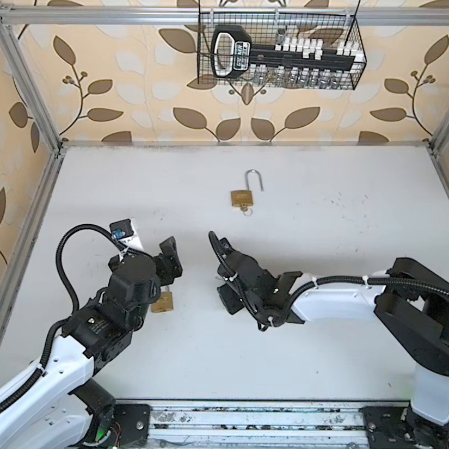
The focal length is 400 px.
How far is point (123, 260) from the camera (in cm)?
61.0
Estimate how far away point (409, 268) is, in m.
0.520
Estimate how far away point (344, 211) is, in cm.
107.8
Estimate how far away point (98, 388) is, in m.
0.687
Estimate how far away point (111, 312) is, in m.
0.610
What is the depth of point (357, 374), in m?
0.821
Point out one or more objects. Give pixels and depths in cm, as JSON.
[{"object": "large brass padlock", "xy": [239, 196], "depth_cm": 108.4}]
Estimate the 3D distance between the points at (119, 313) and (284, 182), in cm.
65.4
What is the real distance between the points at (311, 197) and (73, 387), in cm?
75.2
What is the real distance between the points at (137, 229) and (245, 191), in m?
0.445
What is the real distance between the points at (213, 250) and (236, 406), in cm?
33.4
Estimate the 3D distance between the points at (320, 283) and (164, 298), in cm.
42.0
